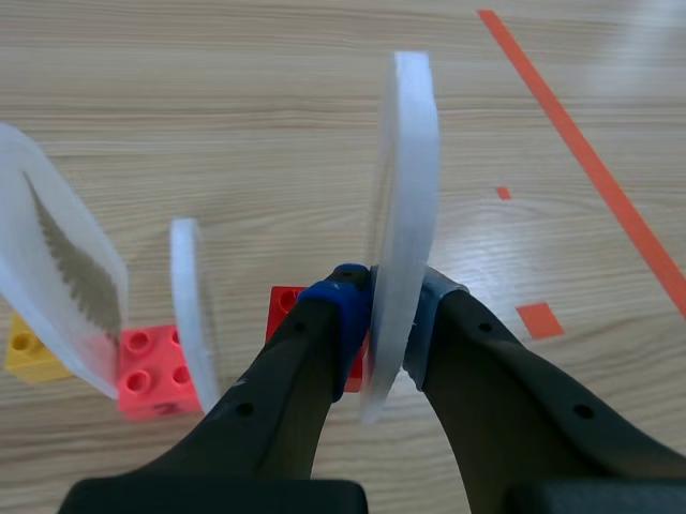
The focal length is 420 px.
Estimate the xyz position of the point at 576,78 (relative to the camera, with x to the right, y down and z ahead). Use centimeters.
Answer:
(20.3, -16.6, 36.9)

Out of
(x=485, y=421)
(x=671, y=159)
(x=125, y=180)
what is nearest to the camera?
(x=485, y=421)

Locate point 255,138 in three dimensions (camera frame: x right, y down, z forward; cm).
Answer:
(-5.8, -8.2, 27.0)

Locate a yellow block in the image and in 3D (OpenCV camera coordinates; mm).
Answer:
(31, 354), at (-120, 34, 159)

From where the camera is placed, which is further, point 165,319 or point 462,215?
point 462,215

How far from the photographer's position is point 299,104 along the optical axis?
293mm

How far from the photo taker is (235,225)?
23.2cm

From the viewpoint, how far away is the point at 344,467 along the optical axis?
0.175 metres

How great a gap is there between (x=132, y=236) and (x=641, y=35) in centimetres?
52.0

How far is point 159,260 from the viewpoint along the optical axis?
214 millimetres

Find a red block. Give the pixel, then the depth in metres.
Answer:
(145, 373), 0.156 metres

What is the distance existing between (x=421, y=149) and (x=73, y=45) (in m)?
0.320

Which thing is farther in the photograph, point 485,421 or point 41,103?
point 41,103

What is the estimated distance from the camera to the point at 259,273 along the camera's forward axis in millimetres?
218

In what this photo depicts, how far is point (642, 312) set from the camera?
24.0 cm

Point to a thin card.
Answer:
(188, 311)

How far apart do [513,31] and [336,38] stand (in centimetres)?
18.0

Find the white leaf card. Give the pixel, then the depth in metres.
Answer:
(406, 193), 0.086 metres

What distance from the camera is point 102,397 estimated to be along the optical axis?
17.6cm

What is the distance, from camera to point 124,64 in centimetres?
28.9

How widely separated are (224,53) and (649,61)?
1.307ft
